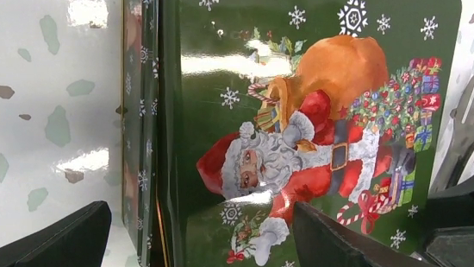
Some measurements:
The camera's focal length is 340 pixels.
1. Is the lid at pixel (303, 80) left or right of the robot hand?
right
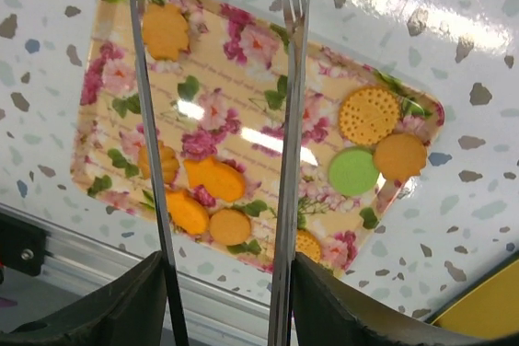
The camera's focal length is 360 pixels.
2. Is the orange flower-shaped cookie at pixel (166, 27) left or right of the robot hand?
left
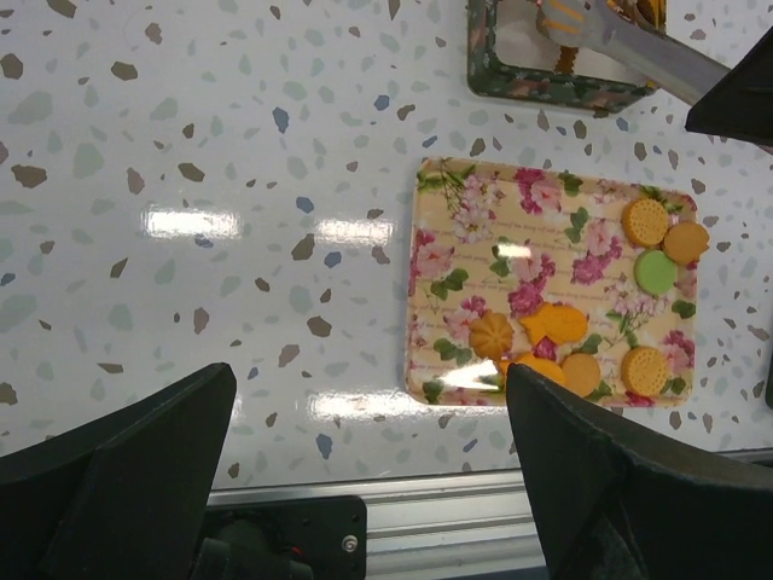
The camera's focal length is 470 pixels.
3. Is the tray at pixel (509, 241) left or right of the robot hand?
right
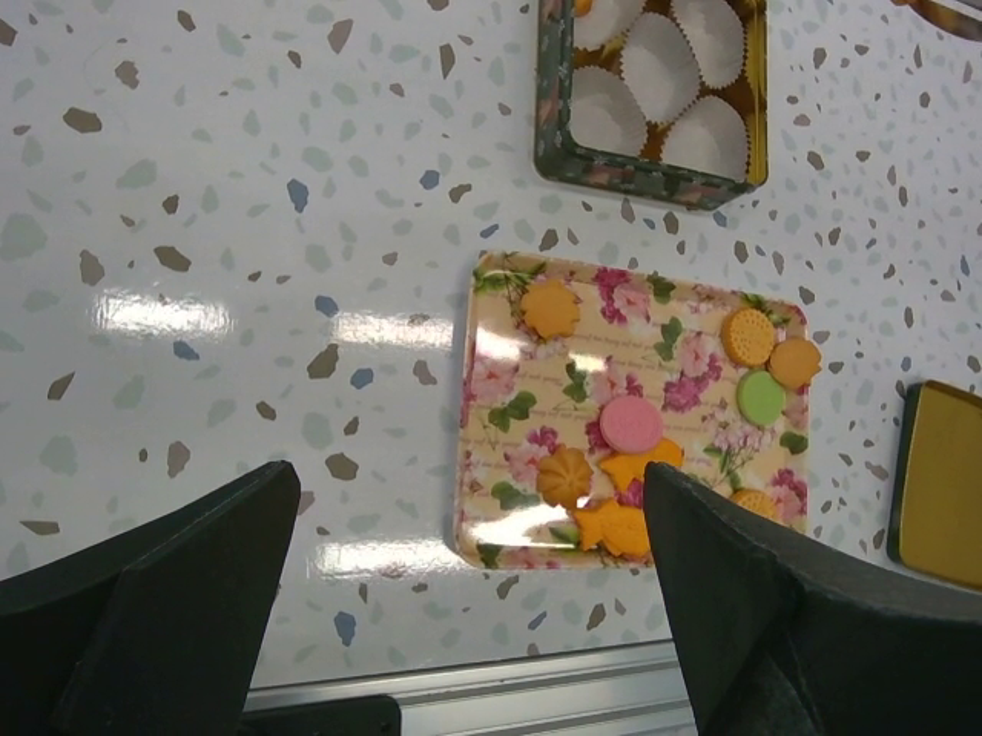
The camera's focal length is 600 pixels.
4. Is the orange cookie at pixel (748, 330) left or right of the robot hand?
right
